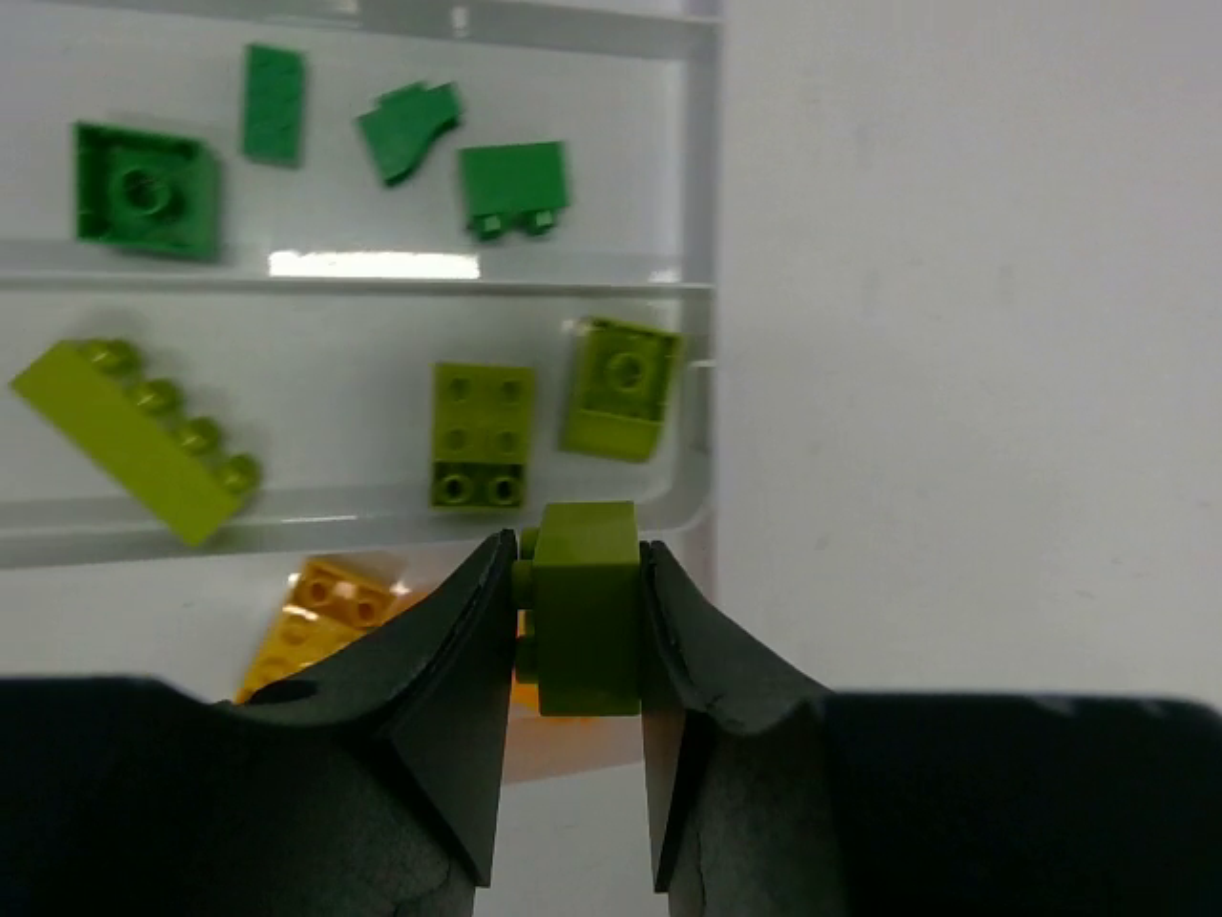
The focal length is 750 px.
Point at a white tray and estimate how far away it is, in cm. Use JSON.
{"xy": [350, 285], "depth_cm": 24.4}
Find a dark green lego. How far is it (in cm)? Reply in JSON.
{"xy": [146, 186], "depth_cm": 21.1}
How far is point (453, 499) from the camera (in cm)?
24.1
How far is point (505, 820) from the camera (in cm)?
29.5
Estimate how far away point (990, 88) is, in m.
0.292
